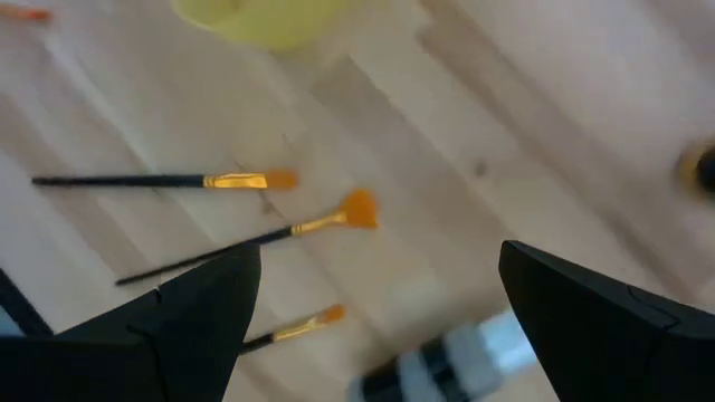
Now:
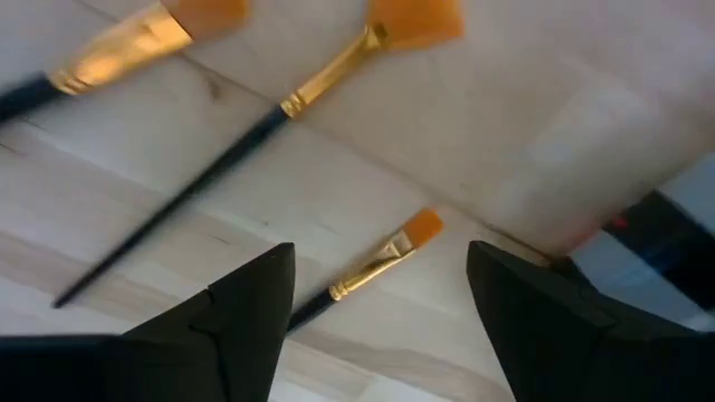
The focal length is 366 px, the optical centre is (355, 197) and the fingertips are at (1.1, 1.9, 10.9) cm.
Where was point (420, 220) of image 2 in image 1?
[334, 308]
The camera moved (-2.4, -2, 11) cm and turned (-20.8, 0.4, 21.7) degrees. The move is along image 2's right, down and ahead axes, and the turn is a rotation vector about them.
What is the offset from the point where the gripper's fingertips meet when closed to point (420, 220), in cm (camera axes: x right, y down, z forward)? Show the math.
Same point in image 1: (334, 308)
Lens distortion: small
Corrected for the turn = (334, 308) rotated by (20.8, -0.4, -21.7) degrees = (349, 175)
Parallax in x = 349 - 420 = -71 px
Pixels from centre = 349 - 355 = -6 px
Depth = (focal length * move right - pixels from centre * move ahead) / parallax = (366 * (-2.4) - (-6) * 11) / (-71) = (-878.4 - (-66)) / (-71) = -812.4 / (-71) = 11.4 cm
Right of the camera = (x - centre x) * depth / focal length = (420 - 355) * 11.4 / 366 = 2.0 cm
Down from the camera = (y - centre y) * depth / focal length = (220 - 197) * 11.4 / 366 = 0.7 cm
From the fingertips = (right, down, depth) - fingertips = (2.0, 0.7, 11.4) - (1.1, 1.9, 10.9) = (0.9, -1.2, 0.5) cm
Between the fingers? maybe
